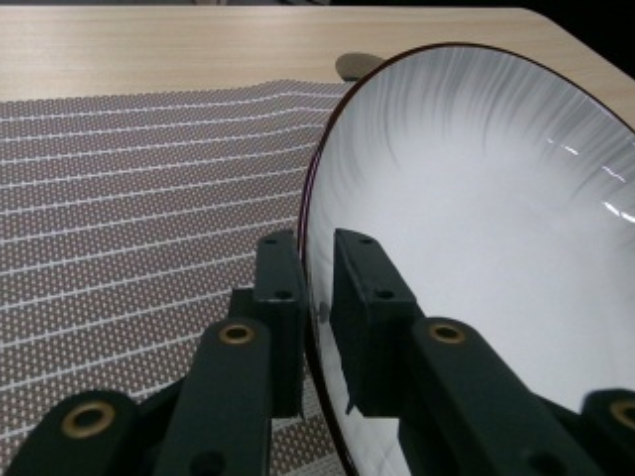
From the lens, the point at column 439, row 30 is about 34 centimetres away.
The estimated depth of the point at column 221, row 46 from the camera is 24 centimetres.
The camera sees the point at column 383, row 284 at a depth of 8 centimetres.
The point at column 427, row 114 appears at a camera distance of 18 centimetres.
The z-distance from the camera to the point at column 4, row 233 is 14 centimetres.
The distance from the point at column 383, row 284 to the point at column 439, row 30 is 31 centimetres.
